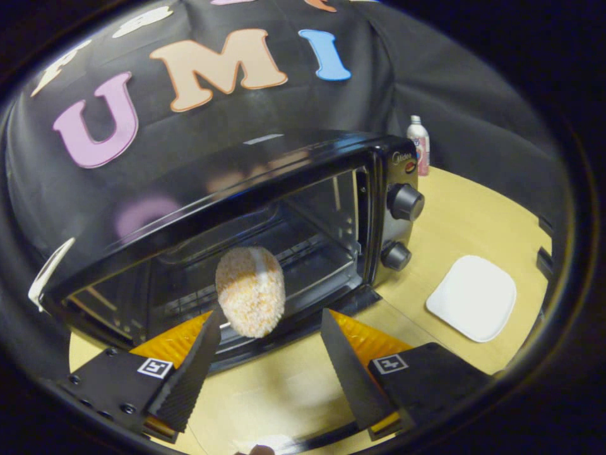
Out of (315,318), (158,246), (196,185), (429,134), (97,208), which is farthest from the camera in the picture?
(429,134)

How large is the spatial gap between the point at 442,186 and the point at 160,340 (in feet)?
2.10

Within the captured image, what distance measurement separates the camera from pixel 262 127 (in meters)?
0.53

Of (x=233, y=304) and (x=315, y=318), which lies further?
(x=315, y=318)

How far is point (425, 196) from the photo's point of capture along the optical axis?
43.4cm

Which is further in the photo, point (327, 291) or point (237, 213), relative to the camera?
point (327, 291)

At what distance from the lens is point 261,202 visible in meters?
0.11

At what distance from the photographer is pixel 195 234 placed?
3.71 inches

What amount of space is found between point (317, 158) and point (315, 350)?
0.22 m

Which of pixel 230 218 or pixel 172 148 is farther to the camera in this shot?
pixel 172 148

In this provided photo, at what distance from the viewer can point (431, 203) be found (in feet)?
1.33

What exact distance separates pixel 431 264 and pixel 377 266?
0.13 m

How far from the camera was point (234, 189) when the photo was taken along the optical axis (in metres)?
0.10

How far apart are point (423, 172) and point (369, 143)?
0.49 metres

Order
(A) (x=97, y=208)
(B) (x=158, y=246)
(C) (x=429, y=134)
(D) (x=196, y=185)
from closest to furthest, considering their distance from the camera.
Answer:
1. (B) (x=158, y=246)
2. (D) (x=196, y=185)
3. (A) (x=97, y=208)
4. (C) (x=429, y=134)

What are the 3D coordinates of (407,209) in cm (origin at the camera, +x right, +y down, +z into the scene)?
(9.1, -1.8, 16.4)

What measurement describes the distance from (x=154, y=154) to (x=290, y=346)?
1.937 ft

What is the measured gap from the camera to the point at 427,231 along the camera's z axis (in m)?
0.34

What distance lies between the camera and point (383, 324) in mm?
207

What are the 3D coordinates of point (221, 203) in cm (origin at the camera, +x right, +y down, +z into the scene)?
(-4.0, -1.4, 9.5)

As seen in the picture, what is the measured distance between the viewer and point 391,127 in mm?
768

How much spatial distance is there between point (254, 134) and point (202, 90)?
0.22m

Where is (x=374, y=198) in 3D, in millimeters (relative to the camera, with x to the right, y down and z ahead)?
(59, -27, 161)
